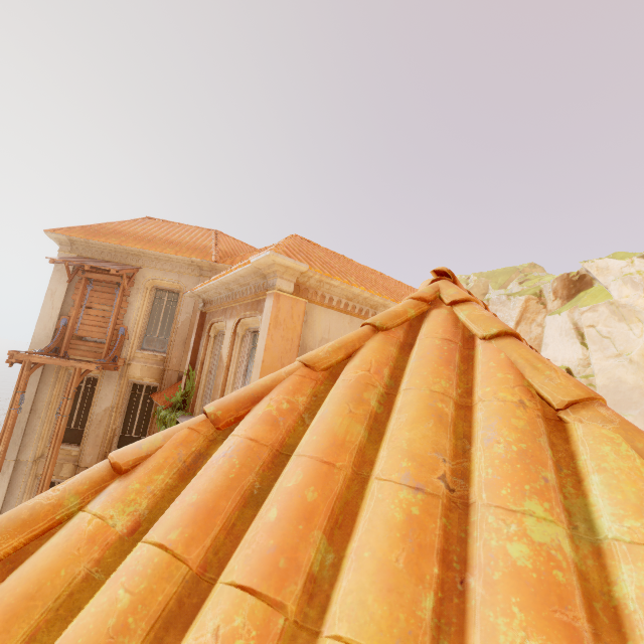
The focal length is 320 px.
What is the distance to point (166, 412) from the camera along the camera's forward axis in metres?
9.79

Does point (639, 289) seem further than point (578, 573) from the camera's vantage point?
Yes

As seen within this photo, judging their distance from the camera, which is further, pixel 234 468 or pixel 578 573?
pixel 234 468

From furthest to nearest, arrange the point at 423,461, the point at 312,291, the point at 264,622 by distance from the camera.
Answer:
the point at 312,291 → the point at 423,461 → the point at 264,622

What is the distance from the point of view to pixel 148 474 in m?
1.00

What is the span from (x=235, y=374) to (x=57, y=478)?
9.19 metres

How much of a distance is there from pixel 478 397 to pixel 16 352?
13.9 metres

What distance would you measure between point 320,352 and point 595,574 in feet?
3.44

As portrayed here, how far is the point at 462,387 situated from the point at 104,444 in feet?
47.0

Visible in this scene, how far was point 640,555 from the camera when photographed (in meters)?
0.65

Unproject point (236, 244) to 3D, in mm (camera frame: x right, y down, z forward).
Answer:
(-4287, -3932, 16234)

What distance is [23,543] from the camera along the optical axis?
865mm

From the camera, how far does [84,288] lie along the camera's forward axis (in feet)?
40.8

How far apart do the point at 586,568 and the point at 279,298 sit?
627 centimetres

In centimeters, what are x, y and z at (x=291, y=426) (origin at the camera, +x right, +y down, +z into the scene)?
(-11, 37, 115)

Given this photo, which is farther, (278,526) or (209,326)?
(209,326)

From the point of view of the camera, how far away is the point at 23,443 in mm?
11539

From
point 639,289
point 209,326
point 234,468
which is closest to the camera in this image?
point 234,468

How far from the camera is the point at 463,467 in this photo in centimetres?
93

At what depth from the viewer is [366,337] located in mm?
1548

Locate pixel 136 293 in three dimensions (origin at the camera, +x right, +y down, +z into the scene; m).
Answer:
(-7.39, -1.14, 12.81)

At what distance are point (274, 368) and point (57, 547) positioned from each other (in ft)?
18.8

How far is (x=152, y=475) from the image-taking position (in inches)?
39.3
